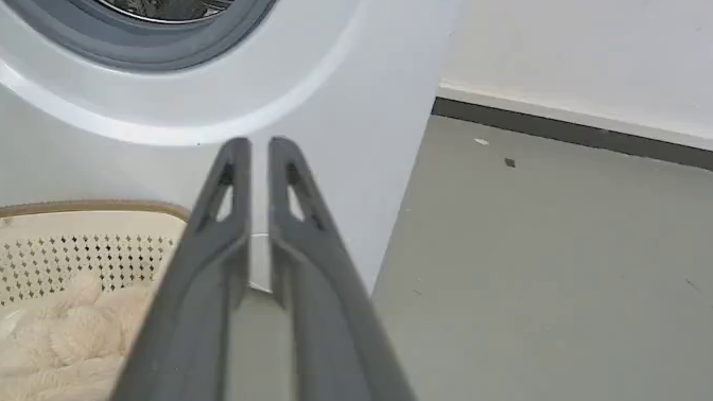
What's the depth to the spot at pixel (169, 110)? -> 520 mm.
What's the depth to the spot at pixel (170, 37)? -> 472 mm.
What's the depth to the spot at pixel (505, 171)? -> 1006 mm.
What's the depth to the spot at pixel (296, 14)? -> 434 mm.
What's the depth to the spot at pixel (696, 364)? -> 779 mm.
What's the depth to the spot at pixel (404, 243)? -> 834 mm.
